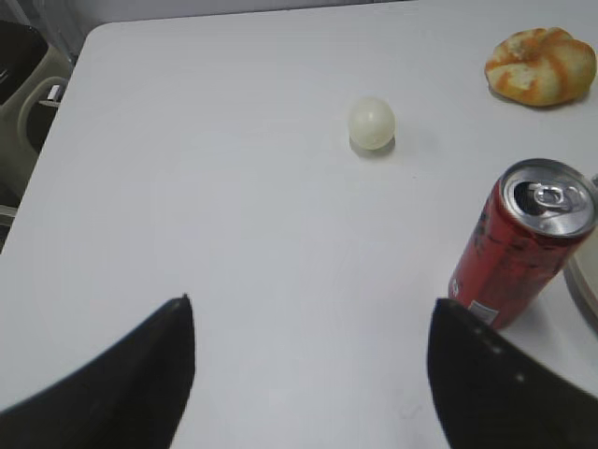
### How much is the distance from the surface at (188, 431) to the cola seen at (519, 243)?
around 26.2 centimeters

### Compute the norm of the vector from the surface at (188, 122) to the surface at (479, 200).
around 32.2 centimeters

### In terms of distance to the camera, which is greater: the cola seen at (519, 243) or the surface at (460, 311)?
the cola seen at (519, 243)

### which is deeper the surface at (456, 409) or the surface at (188, 122)
the surface at (188, 122)

